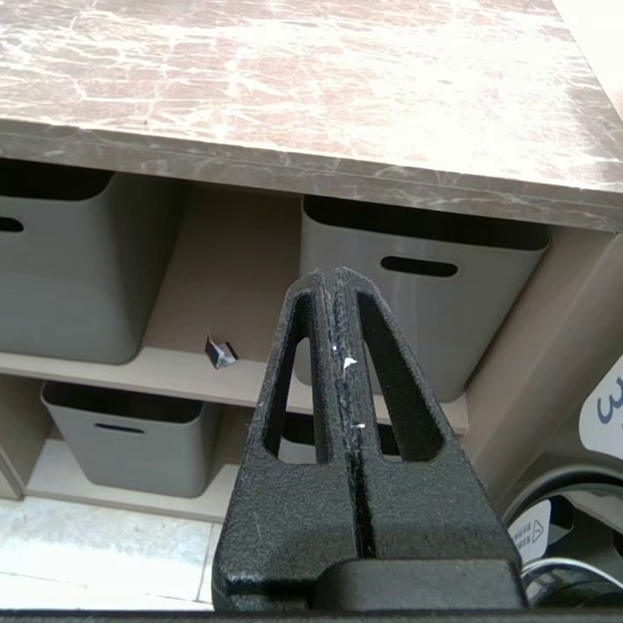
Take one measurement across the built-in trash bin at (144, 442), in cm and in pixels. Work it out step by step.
Actual size ≈ 25.0 cm
Endpoints: (60, 431), (211, 451)
Apparent size = √((211 − 60)² + (451 − 431)²) = 152 px
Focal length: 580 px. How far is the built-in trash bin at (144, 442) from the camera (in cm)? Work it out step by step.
Distance = focal length × actual size / apparent size = 580 × 25.0 / 152 = 95.4 cm
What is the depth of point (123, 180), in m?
0.63
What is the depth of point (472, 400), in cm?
76.5
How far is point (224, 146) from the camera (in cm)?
43.1
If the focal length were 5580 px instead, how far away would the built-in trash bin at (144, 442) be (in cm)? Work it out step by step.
Distance = focal length × actual size / apparent size = 5580 × 25.0 / 152 = 917.8 cm
